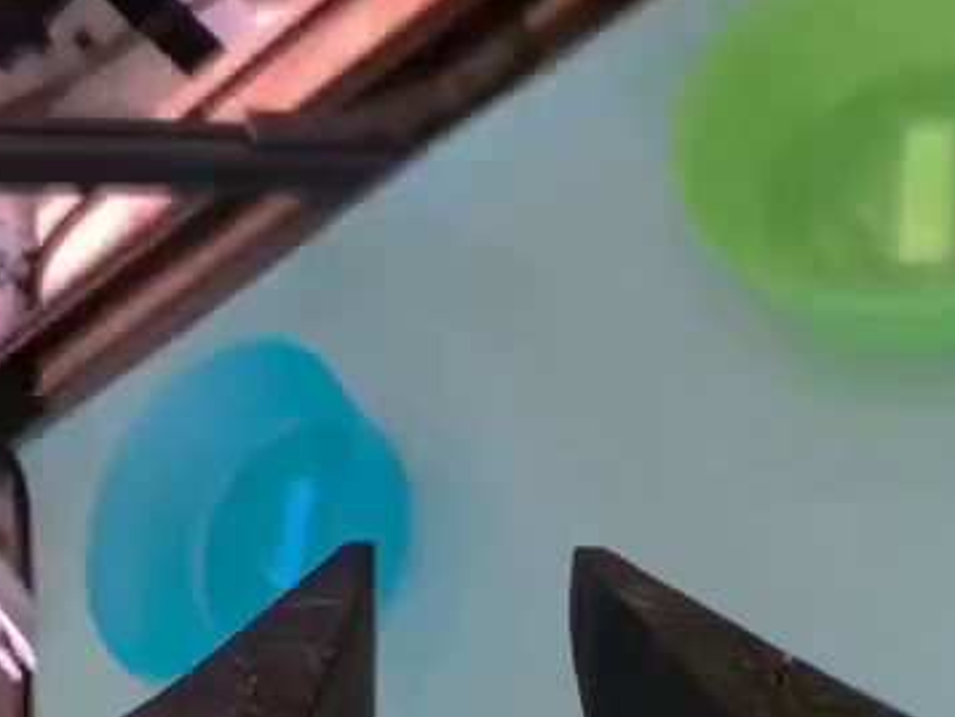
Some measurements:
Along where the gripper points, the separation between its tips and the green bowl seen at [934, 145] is 0.16m.
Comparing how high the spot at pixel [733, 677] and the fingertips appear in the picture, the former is lower.
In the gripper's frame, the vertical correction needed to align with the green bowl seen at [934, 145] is 0.05m up.
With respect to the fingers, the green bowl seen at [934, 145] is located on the right.
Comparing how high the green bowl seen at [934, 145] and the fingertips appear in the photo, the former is higher.
